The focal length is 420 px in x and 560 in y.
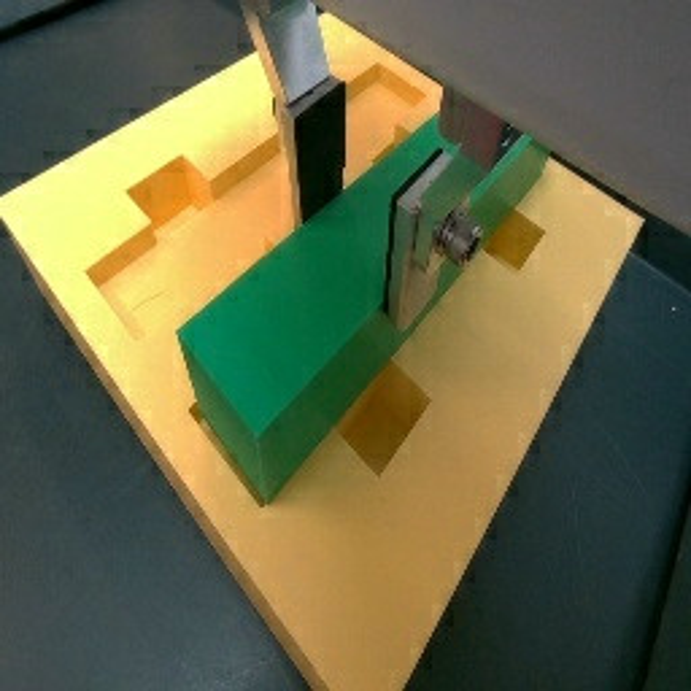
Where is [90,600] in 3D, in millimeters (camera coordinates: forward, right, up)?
(171, -101, -79)

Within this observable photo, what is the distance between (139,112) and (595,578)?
36.8cm

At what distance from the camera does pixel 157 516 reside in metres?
0.187

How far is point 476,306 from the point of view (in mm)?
184

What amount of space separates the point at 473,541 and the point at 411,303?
0.206ft

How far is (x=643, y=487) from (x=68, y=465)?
28.0 cm

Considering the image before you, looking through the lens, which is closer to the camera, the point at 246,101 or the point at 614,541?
the point at 614,541

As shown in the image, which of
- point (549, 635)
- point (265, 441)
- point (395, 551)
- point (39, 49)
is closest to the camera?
point (265, 441)

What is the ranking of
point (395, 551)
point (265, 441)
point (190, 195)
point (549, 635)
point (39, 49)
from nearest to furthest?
point (265, 441) < point (395, 551) < point (549, 635) < point (190, 195) < point (39, 49)

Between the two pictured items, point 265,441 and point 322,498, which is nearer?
point 265,441

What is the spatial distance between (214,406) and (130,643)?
9.4 centimetres

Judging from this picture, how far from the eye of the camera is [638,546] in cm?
19.7

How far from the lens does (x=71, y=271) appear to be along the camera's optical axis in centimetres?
17.8

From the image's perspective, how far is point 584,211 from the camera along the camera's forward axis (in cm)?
21.8

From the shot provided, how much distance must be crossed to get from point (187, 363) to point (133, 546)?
91mm

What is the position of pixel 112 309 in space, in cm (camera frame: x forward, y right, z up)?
(17.1, -9.2, 1.1)

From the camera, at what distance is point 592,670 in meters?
0.172

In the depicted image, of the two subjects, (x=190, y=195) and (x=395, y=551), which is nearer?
(x=395, y=551)

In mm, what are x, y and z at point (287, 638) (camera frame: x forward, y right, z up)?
(132, -16, -69)

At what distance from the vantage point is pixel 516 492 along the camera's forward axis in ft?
0.672

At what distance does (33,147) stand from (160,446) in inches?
9.83

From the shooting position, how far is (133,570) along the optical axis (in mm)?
177

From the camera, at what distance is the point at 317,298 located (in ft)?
0.433
